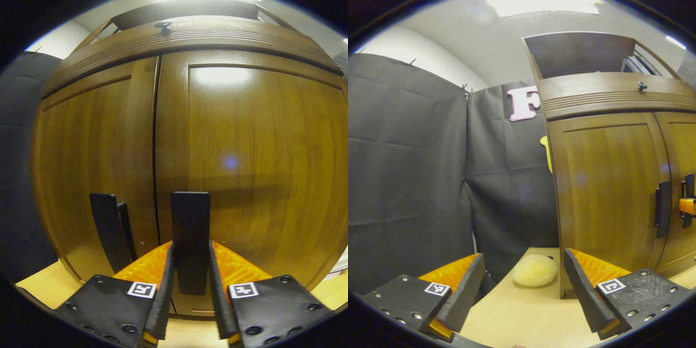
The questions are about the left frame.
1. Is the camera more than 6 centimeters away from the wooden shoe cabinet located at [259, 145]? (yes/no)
Yes.
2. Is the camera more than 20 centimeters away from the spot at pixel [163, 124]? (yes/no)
No.
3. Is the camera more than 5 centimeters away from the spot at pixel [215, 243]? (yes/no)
Yes.
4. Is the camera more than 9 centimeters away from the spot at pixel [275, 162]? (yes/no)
Yes.
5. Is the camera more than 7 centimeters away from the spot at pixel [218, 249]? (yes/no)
Yes.
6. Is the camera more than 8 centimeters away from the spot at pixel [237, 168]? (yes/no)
Yes.
